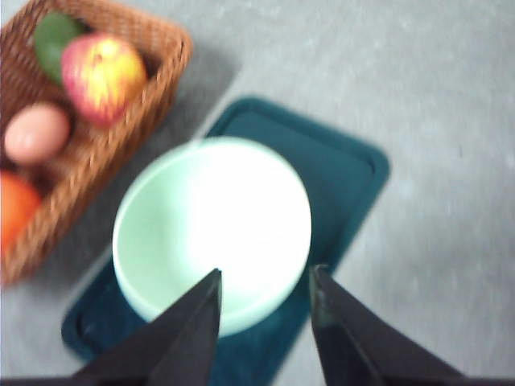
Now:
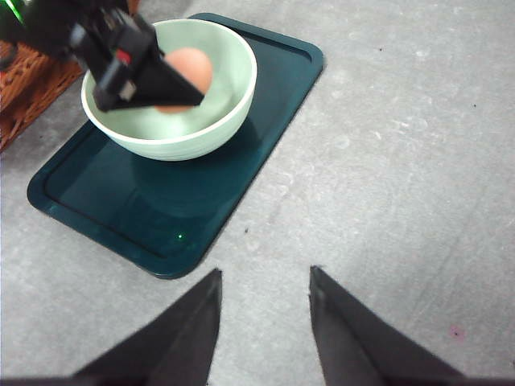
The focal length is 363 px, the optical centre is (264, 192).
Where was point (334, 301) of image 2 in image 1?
on the gripper
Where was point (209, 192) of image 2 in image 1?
[251, 350]
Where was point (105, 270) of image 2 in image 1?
out of view
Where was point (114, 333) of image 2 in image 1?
out of view
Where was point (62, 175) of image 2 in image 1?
[95, 310]
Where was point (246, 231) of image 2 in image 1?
out of view
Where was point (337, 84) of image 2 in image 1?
[406, 203]
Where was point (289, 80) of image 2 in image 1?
[347, 194]
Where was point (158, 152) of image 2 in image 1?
hidden
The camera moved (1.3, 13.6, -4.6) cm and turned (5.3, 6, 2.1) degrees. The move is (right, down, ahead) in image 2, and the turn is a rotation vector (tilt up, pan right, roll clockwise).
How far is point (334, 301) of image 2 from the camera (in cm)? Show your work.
In image 1: it moves with the camera, so can't triangulate
Estimated depth ≈ 9.8 cm
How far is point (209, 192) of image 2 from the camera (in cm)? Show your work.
In image 1: (251, 350)
Lens distortion: small
Without the rotation = (251, 350) rotated by (-5.3, -6, -2.1) degrees = (218, 394)
Disparity in y = 394 - 192 = 202 px
Pixels from centre = 394 - 192 = 202 px
Depth = (focal length * move down - pixels from centre * move ahead) / disparity = (363 * 13.6 - 202 * (-4.6)) / 202 = (4936.8 - (-929.2)) / 202 = 5866 / 202 = 29.0 cm
